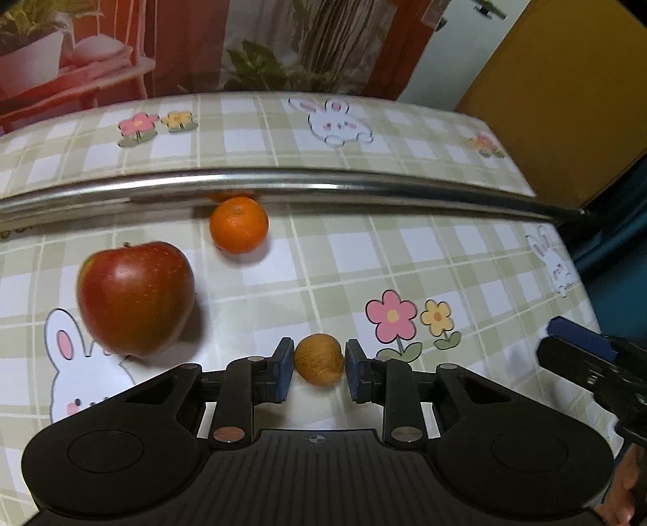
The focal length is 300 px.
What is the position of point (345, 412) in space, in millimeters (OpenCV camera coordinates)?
(17, 84, 170)

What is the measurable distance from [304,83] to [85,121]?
0.389m

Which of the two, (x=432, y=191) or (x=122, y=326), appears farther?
(x=432, y=191)

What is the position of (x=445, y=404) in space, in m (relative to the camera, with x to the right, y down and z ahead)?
(0.038, 0.039, 0.078)

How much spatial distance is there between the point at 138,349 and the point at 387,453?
123 millimetres

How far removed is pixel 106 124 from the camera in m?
0.215

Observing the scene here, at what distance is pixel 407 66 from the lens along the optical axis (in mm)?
488

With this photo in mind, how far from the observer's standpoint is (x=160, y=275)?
12.2cm

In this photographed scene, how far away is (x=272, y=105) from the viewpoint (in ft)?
0.920

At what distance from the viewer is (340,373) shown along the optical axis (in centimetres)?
14.8

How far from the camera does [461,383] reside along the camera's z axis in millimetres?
80

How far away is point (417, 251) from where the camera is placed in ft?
0.780

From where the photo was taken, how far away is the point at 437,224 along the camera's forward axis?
259 millimetres

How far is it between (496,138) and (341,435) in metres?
0.537

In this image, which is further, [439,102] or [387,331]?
[439,102]

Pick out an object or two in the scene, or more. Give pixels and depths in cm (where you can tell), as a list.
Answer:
- mandarin (239,225): 17.4 cm
- yellow-brown panel (566,101)
- checked tablecloth (404,251): 23.4 cm
- metal pole (324,180): 20.8 cm
- red apple (136,297): 11.5 cm
- small brownish-orange fruit (318,358): 14.4 cm

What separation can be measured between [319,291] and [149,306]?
111mm
